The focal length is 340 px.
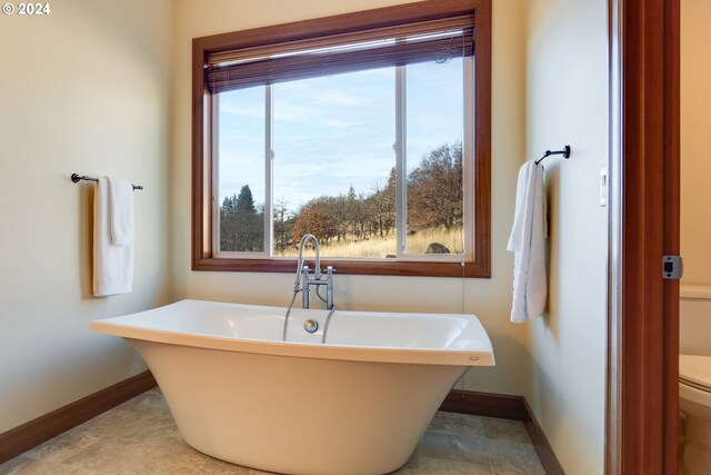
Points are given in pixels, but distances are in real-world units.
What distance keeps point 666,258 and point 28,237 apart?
256 centimetres

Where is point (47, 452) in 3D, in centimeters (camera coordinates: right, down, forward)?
(-148, 103, 161)

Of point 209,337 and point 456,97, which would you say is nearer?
point 209,337

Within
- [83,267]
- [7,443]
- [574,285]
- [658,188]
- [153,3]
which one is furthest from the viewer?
[153,3]

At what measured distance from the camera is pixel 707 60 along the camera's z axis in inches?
63.5

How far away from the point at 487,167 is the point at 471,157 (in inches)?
6.2

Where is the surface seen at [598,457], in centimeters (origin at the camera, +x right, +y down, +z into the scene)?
(75, 68, 103)

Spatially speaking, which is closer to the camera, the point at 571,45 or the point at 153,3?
the point at 571,45

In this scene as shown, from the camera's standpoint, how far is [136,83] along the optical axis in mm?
2234

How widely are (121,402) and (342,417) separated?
1637 mm

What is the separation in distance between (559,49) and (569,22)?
0.37 ft

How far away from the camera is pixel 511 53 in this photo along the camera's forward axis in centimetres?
195

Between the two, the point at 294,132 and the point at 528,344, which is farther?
the point at 294,132

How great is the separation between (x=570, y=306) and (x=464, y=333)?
442 millimetres

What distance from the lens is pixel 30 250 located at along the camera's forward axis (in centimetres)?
167

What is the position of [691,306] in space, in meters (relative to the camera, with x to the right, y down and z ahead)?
(1.46, 0.30, 1.46)

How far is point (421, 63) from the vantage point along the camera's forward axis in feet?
7.18

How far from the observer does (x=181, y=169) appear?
2.52m

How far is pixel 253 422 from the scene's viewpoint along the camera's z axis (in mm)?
1453

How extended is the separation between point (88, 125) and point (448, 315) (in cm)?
229

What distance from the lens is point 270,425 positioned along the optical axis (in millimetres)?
1433

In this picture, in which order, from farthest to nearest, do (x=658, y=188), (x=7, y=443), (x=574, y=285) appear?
(x=7, y=443) → (x=574, y=285) → (x=658, y=188)

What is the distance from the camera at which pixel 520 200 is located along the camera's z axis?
5.20ft
